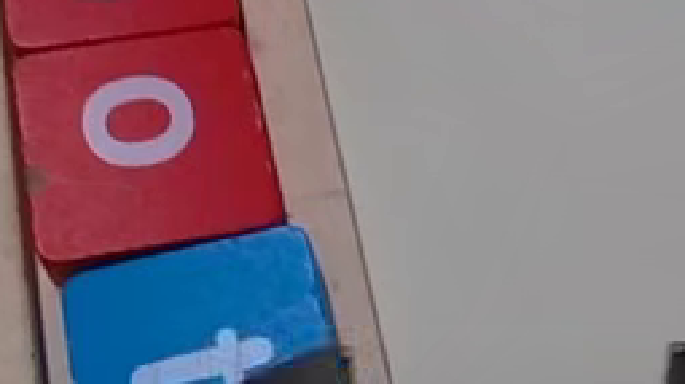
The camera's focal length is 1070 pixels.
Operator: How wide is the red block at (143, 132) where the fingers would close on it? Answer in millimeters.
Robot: Roughly 28mm.
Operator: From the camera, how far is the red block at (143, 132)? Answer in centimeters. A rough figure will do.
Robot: Estimated at 13cm.
